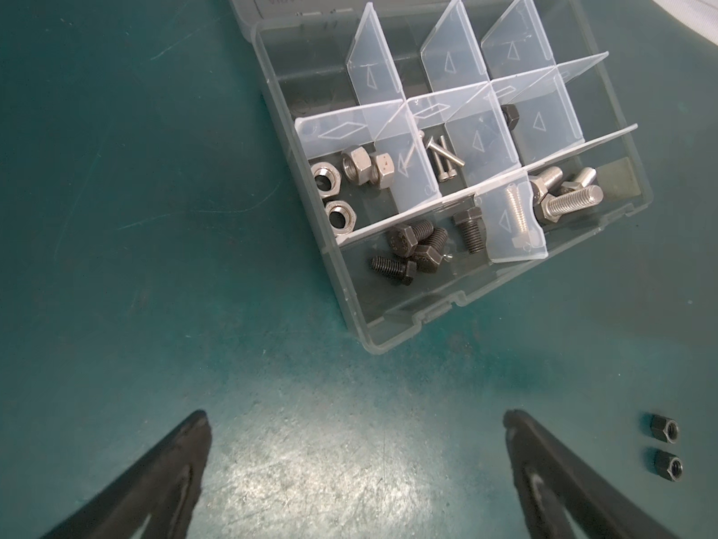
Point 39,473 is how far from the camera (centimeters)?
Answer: Close to 15.9 cm.
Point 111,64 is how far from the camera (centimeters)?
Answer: Close to 18.7 cm.
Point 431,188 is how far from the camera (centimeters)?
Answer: Close to 19.0 cm.
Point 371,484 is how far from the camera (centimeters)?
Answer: Close to 21.3 cm.
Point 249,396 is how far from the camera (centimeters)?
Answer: Close to 19.4 cm.
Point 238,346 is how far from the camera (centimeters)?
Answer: Close to 19.5 cm.
